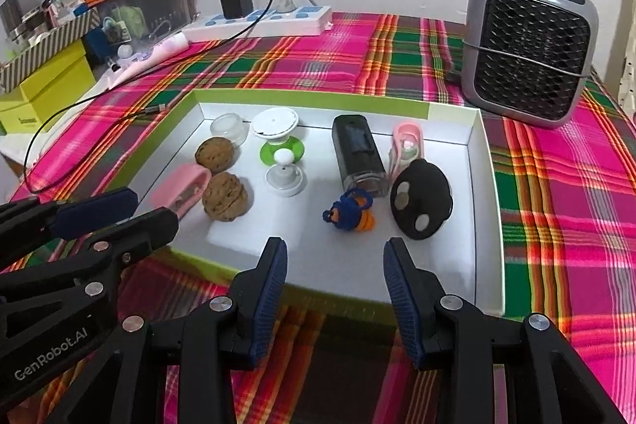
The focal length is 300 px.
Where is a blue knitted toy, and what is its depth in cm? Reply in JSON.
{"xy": [351, 216], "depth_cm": 16.4}
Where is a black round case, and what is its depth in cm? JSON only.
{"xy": [420, 198], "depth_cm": 15.6}
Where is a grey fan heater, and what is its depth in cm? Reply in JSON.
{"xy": [530, 47], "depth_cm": 18.5}
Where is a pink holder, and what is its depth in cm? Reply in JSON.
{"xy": [408, 140], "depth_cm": 20.0}
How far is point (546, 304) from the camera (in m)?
0.126
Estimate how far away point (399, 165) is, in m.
0.187
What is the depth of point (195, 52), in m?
0.409
